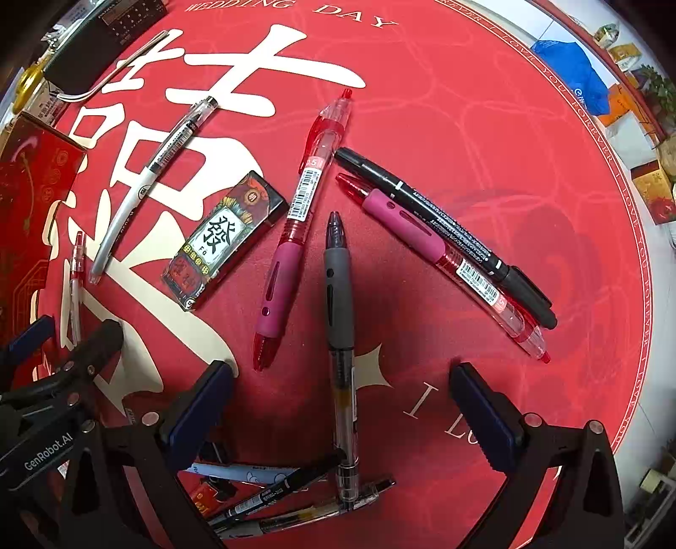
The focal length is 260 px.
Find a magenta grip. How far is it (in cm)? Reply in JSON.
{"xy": [279, 285], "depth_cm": 18.8}
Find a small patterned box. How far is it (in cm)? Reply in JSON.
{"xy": [223, 240], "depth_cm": 18.7}
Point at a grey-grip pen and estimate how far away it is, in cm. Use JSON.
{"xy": [340, 304], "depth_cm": 18.4}
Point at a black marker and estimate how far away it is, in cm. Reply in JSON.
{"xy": [444, 232], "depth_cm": 19.4}
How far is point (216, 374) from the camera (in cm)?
17.4
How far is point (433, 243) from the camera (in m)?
0.188
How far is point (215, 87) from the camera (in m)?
0.204
